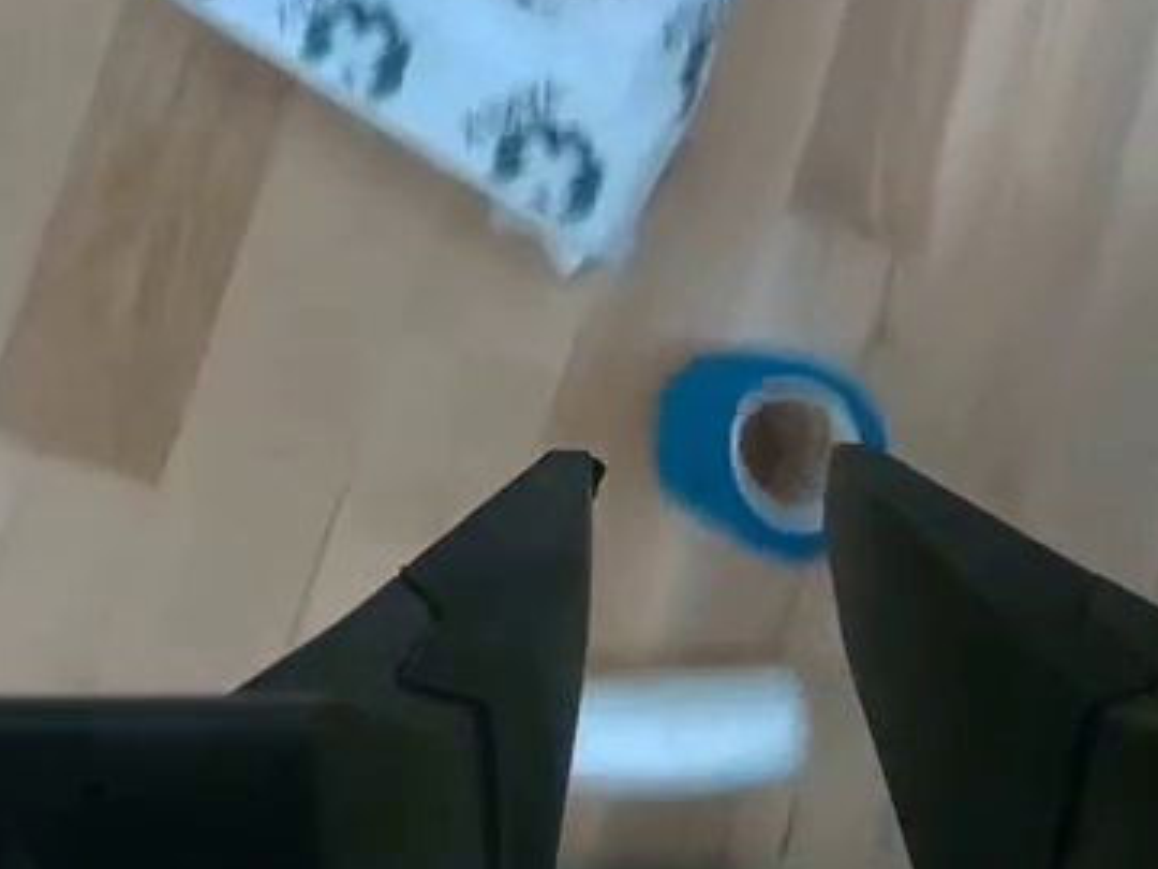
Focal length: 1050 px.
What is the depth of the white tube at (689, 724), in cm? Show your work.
Real span: about 2.9 cm
Edges: (688, 670), (692, 795)
Apparent span = sqrt((692 - 688)^2 + (795 - 670)^2) = 125 px
Depth = focal length * real span / apparent span = 1050 * 2.9 / 125 = 24.4 cm
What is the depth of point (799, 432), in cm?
23.4
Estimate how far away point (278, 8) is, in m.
0.224
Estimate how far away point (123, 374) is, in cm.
25.8
